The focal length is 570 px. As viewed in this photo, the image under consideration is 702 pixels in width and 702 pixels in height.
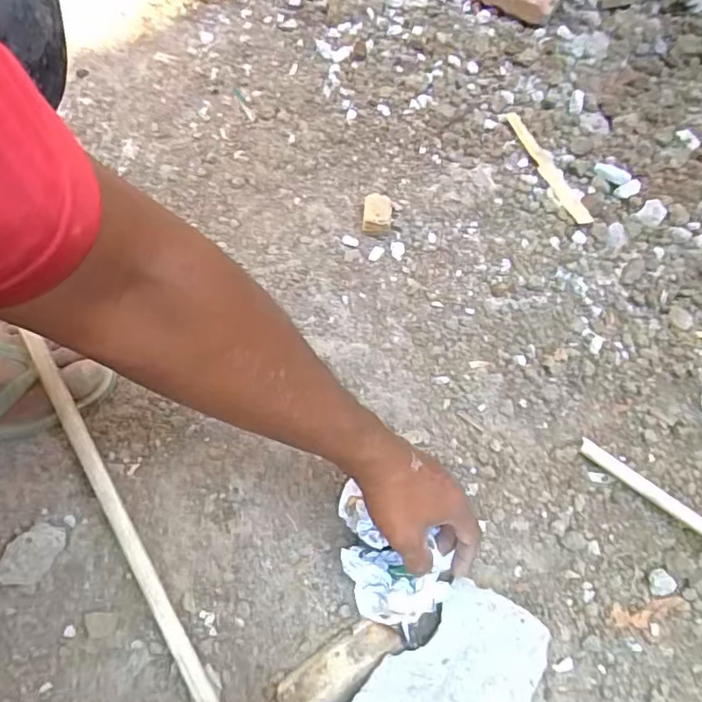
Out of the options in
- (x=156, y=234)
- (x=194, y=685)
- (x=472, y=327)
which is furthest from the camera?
(x=472, y=327)

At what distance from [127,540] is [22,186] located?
368 mm

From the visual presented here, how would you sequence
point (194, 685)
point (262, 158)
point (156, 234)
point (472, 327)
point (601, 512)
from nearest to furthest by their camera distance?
point (156, 234) < point (194, 685) < point (601, 512) < point (472, 327) < point (262, 158)

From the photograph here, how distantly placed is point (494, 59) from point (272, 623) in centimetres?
82.9

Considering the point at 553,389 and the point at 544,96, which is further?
the point at 544,96

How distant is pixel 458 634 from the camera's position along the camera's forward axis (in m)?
0.49

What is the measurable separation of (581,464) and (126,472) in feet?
1.54

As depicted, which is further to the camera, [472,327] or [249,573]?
[472,327]

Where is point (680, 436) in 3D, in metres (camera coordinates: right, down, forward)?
(0.365, 0.095, 0.628)

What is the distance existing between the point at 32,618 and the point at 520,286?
0.61m

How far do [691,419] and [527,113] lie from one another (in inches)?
18.62

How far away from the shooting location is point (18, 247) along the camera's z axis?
220mm

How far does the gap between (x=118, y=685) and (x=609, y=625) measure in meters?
0.45

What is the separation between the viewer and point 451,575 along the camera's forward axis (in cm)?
53.4

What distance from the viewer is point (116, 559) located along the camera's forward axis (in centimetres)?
52.0

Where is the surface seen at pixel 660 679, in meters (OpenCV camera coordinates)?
(0.284, 0.302, 0.521)

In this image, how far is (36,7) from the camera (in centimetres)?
27.2

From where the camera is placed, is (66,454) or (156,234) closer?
(156,234)

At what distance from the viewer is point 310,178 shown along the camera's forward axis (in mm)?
775

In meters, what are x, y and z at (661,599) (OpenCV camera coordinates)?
(0.305, 0.243, 0.555)

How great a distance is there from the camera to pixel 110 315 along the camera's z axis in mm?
285

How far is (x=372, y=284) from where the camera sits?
2.261 ft

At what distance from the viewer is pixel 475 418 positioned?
61.4cm
